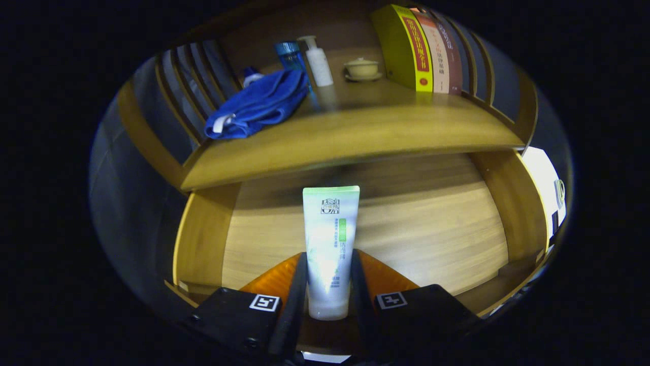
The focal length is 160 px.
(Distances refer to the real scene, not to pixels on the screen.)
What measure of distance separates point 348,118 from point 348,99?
80mm

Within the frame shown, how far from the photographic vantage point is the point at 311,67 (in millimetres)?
286

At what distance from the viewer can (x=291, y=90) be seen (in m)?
0.20

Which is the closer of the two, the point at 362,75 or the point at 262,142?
the point at 262,142

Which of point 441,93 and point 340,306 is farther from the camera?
point 441,93

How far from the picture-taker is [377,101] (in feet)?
0.66

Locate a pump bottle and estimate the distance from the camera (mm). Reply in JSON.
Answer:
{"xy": [318, 63], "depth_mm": 272}

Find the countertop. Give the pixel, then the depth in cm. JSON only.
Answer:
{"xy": [355, 138], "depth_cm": 14.5}

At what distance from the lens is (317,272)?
0.376 feet

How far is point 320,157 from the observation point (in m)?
0.14

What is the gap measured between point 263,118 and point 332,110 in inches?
4.00

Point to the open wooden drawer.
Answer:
(436, 229)

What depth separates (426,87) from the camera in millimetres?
209

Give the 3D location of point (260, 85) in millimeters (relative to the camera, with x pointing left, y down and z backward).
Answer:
(124, -204, -217)

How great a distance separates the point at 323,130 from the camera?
16.7 cm

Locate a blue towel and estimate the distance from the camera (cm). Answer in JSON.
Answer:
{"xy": [257, 107], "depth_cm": 19.1}

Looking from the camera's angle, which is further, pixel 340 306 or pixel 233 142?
pixel 233 142

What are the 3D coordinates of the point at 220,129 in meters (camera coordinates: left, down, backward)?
(0.173, -0.101, -0.201)

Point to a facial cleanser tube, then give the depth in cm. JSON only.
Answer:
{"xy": [330, 239], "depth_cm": 11.9}

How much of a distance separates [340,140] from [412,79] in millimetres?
235

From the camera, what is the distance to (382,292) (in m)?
0.07

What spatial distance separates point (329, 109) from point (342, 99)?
4.3cm
